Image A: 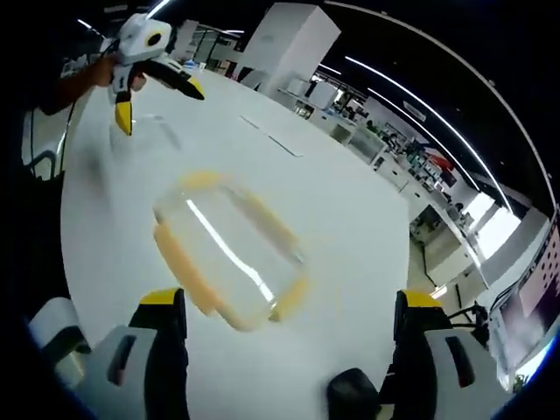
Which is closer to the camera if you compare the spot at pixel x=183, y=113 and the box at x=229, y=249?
the box at x=229, y=249

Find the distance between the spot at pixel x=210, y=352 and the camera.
approx. 4.9 in

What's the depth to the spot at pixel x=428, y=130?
approx. 165.3 in

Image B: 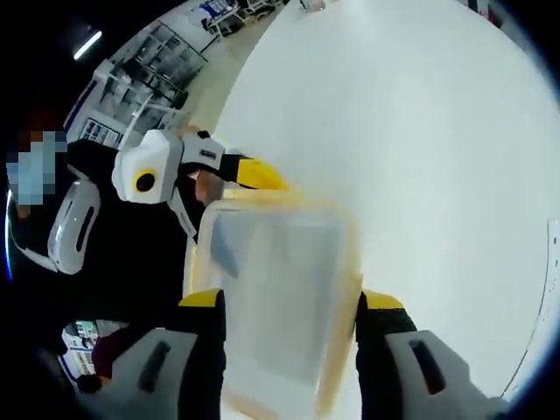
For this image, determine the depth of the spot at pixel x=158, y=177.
approx. 6.0 in

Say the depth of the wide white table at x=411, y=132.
approx. 6.5 in

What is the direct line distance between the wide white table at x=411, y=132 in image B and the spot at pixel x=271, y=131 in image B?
approx. 7.7 in

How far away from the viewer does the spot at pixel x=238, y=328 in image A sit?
approx. 6.2 in

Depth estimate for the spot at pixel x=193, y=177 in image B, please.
approx. 8.1 in

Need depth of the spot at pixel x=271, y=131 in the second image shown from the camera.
approx. 10.2 in

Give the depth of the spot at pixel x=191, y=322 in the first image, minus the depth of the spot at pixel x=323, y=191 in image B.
-2.4 in

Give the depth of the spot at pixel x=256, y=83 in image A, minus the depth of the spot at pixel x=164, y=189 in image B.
57.3 in

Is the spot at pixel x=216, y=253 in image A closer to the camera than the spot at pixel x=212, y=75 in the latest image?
yes

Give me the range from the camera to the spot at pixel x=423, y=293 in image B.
approx. 5.0 in

